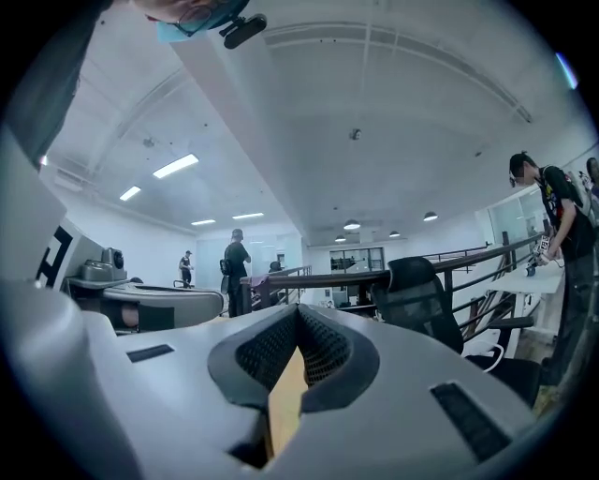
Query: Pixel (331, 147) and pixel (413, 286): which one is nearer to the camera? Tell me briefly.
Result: Measured from the camera, the closer of pixel (331, 147) and pixel (413, 286) is pixel (413, 286).
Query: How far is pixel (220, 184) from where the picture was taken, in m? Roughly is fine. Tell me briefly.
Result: The depth of pixel (220, 184) is 3.7 m.
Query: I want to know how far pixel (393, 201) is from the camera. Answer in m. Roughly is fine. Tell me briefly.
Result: The distance from the camera to pixel (393, 201) is 4.6 m.
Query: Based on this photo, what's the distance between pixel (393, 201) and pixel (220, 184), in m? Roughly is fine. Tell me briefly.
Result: The distance from pixel (393, 201) to pixel (220, 184) is 5.9 m.
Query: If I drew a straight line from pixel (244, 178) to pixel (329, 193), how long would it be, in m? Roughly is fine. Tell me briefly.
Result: Taking depth into account, pixel (244, 178) and pixel (329, 193) are 2.6 m apart.
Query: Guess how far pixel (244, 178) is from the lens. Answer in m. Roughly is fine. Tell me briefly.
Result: Pixel (244, 178) lies at roughly 3.7 m from the camera.
